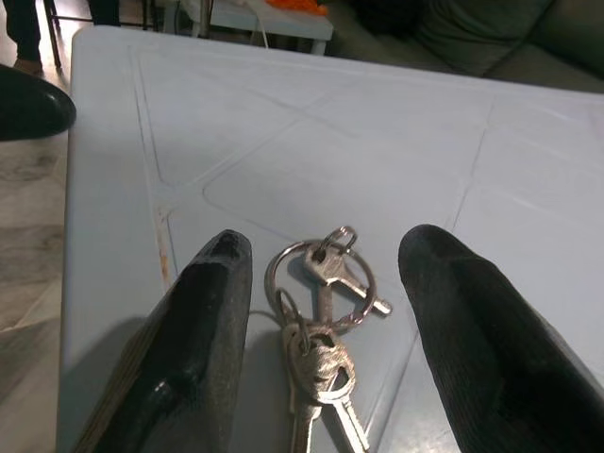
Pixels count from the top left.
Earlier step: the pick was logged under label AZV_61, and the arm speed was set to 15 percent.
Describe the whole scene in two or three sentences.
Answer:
A bunch of silver keys on metal rings lies on a pale grey surface, between two dark gripper fingers. Behind it there is a dark green cushioned seat, a small light-coloured table or stool and something bright orange. Part of a tiled floor and someone's feet can be seen at the left.
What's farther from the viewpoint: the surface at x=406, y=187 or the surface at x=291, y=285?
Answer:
the surface at x=406, y=187
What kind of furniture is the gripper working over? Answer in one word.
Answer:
Table
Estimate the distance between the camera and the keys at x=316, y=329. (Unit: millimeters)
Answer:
roughly 124 millimeters
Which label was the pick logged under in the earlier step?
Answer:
The pick was logged under label AZV_61.
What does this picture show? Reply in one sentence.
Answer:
It shows two dark gripper fingers on either side of some metal keys joined by rings on a flat, light grey top.
